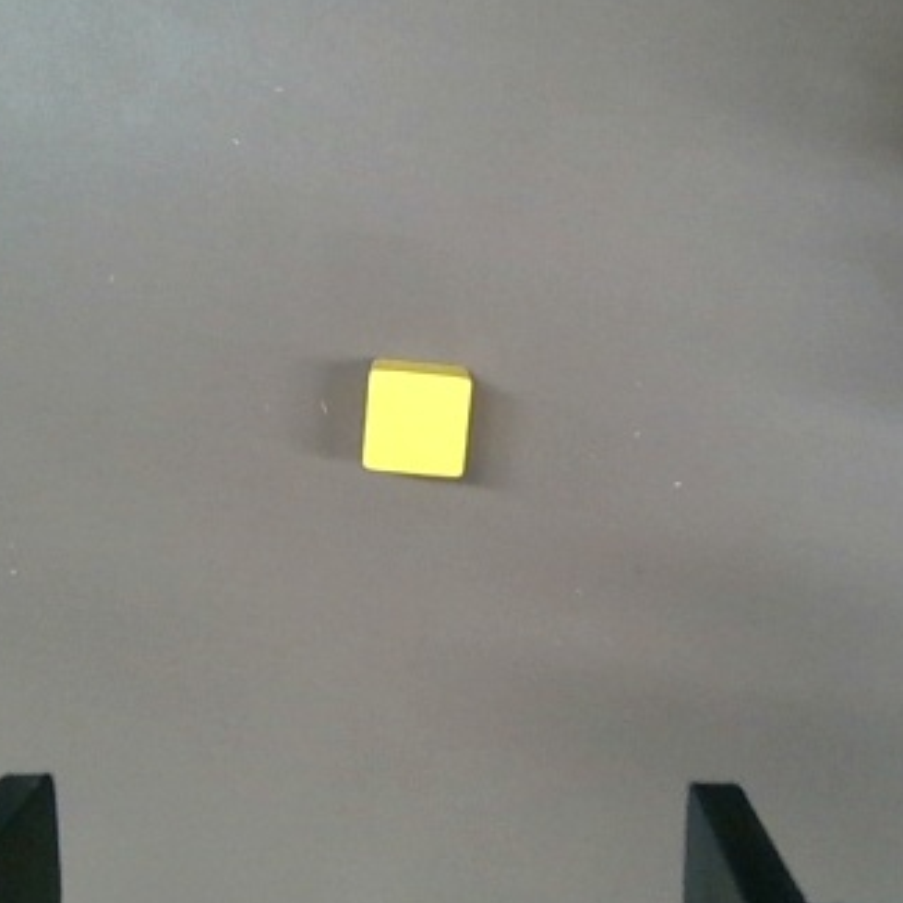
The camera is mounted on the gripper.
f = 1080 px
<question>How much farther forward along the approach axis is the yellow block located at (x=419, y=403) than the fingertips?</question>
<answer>35.8 cm</answer>
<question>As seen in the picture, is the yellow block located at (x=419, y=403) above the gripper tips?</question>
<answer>yes</answer>
